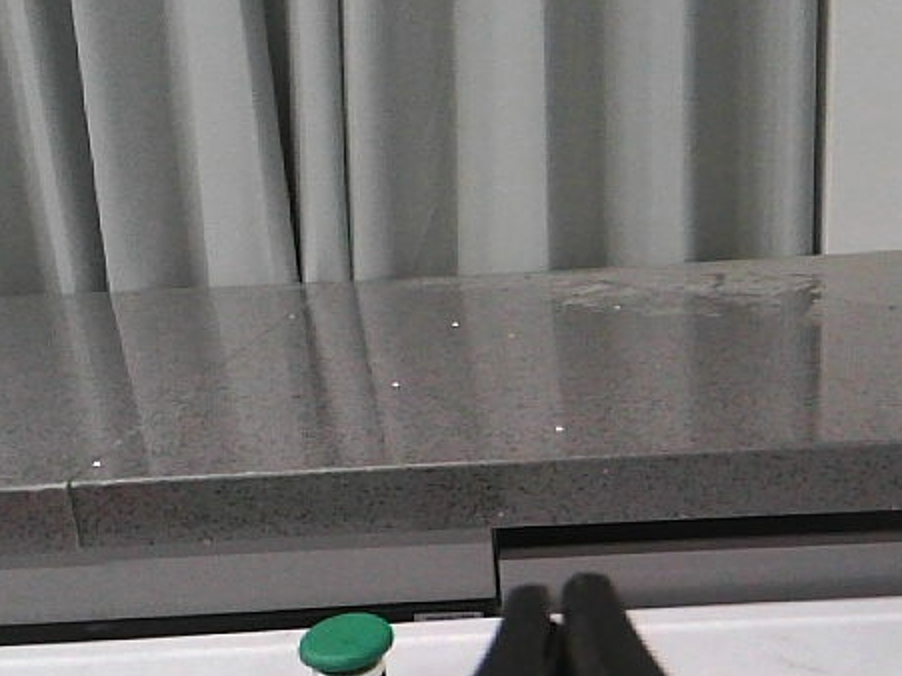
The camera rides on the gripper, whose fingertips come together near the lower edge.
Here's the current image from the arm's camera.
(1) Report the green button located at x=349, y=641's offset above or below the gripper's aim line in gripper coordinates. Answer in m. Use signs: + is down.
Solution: 0.17
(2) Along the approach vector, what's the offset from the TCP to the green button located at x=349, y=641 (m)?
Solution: 0.24
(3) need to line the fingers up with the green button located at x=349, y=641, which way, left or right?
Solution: left
